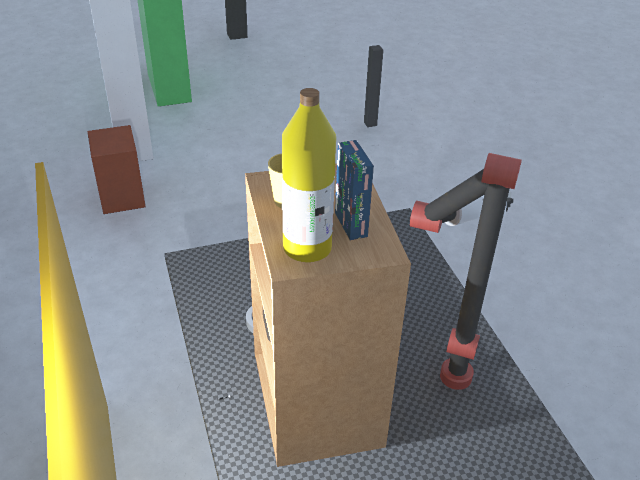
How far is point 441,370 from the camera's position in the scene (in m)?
1.788

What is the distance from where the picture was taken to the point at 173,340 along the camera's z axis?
272.7 centimetres

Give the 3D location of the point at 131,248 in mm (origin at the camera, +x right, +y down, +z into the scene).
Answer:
(-808, 36, 3124)

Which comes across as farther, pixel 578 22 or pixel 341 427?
pixel 578 22

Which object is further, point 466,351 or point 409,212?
point 409,212

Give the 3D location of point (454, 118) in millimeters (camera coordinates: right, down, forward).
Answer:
(742, -671, 4025)

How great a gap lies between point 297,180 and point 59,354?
2.079 ft

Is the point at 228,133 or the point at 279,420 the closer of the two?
the point at 279,420

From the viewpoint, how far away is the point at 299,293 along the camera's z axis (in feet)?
4.198

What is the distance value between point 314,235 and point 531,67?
3.684m

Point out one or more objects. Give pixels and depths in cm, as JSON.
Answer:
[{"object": "bottle", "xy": [308, 181], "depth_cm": 117.7}]

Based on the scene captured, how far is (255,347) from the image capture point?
5.980 feet

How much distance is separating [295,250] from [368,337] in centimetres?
24.5

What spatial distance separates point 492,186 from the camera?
144.1 cm

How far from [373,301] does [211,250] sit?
0.929 meters

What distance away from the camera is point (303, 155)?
1.146 meters

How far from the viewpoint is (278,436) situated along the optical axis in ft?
5.034

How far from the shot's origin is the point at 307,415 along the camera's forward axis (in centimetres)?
151.0
